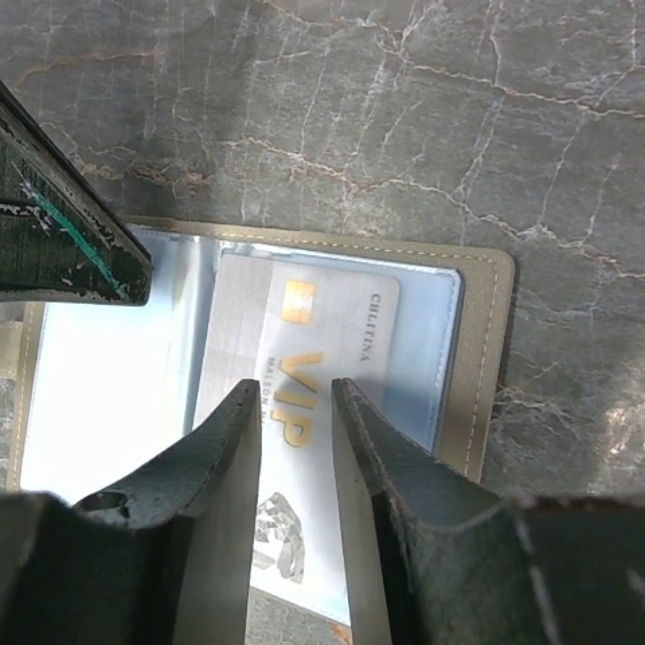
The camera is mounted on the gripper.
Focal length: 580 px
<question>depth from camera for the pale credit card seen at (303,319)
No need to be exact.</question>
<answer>Approx. 6 in.</answer>
